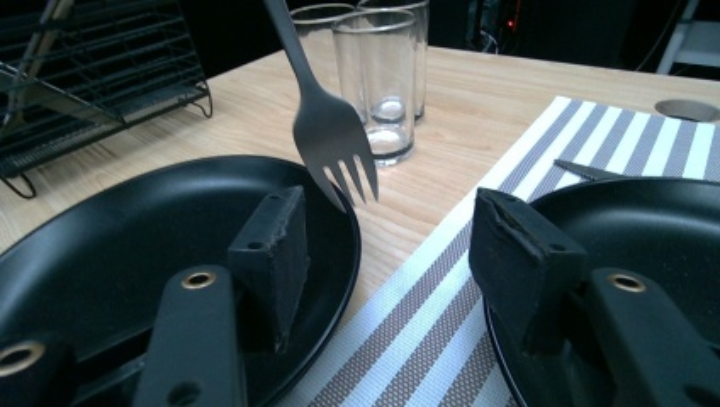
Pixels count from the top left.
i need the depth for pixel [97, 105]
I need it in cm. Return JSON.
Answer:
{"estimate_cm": 35.1}
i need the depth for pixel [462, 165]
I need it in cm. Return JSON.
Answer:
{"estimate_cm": 30.3}
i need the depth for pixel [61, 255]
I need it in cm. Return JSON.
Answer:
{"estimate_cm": 22.7}
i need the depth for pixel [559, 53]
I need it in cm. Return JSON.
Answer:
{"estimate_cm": 162.7}
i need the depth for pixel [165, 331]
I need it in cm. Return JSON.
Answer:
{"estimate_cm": 5.9}
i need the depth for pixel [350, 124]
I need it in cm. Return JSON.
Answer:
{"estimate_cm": 12.8}
